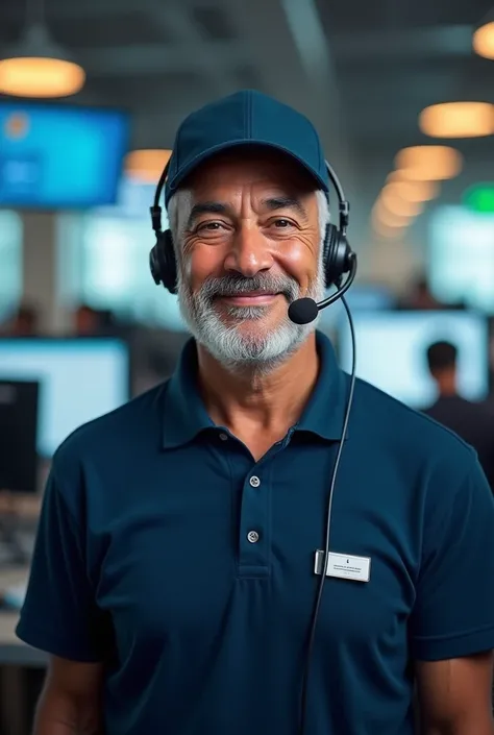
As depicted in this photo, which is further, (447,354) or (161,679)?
(447,354)

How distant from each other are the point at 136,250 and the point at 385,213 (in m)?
4.68

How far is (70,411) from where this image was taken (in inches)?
117

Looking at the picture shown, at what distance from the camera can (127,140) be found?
4711mm

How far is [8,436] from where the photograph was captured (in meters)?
2.68

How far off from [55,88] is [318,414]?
12.3 ft

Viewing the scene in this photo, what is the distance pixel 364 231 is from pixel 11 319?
33.1 feet

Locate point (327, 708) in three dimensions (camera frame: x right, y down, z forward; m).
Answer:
(0.10, 0.41, 1.19)

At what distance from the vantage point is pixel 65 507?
1.29m

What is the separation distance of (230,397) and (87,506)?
0.24 metres

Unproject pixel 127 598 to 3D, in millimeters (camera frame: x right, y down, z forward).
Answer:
(-149, 288, 1220)

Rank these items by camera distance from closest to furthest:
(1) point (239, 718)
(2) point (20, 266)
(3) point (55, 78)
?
(1) point (239, 718) → (3) point (55, 78) → (2) point (20, 266)

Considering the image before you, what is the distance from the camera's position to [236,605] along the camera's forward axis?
1.18 m

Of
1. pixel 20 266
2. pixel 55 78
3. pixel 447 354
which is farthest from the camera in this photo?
pixel 20 266

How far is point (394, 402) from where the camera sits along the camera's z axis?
1340 millimetres

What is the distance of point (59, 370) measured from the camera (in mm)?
2990

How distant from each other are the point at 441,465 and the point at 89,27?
6.41 metres

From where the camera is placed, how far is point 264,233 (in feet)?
4.18

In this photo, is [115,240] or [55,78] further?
[115,240]

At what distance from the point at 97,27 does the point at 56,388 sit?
4.72 metres

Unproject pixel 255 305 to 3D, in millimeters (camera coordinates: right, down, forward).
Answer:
(11, -80, 1269)

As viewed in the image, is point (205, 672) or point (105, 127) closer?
point (205, 672)

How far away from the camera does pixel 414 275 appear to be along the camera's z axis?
53.6 feet
